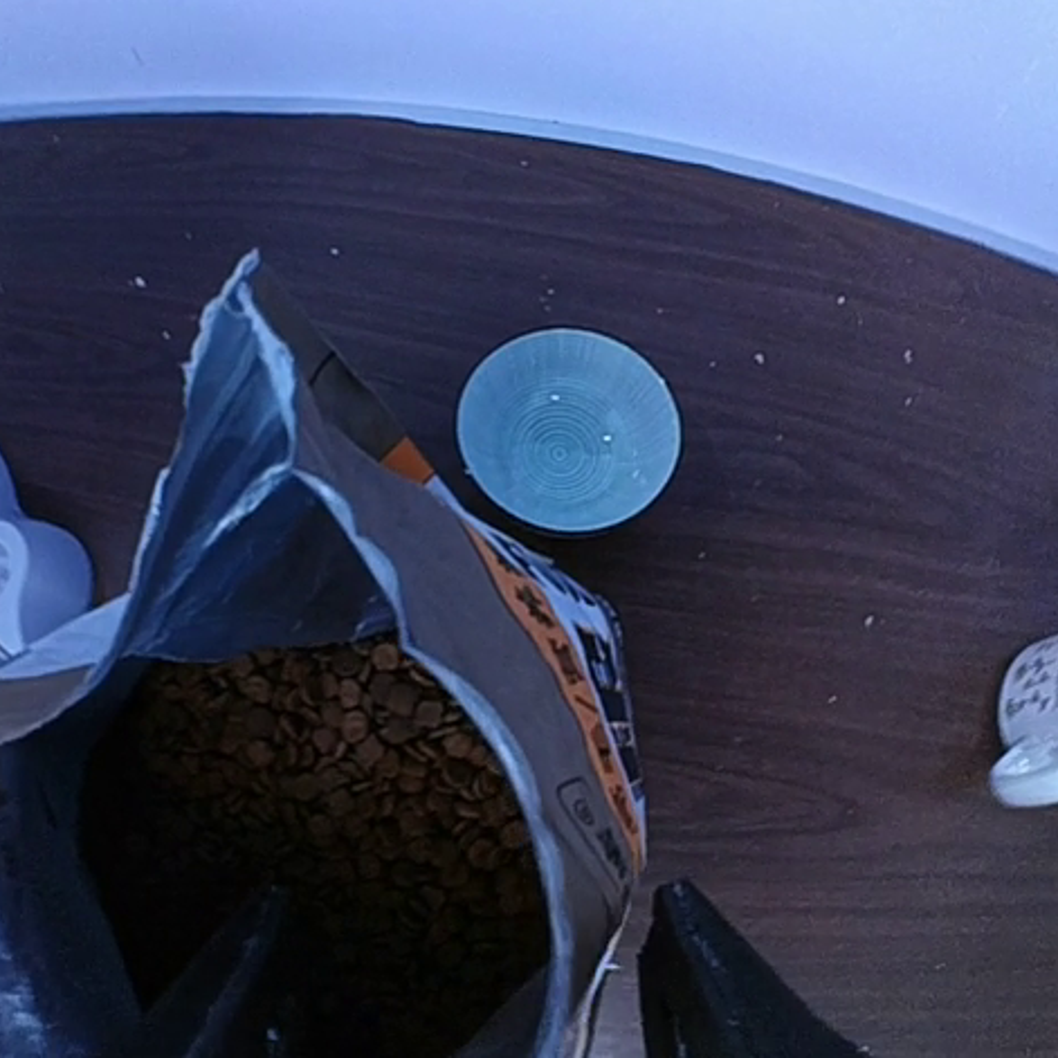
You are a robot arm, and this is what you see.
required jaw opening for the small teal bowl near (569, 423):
11cm
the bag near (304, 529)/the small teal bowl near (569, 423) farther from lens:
the small teal bowl
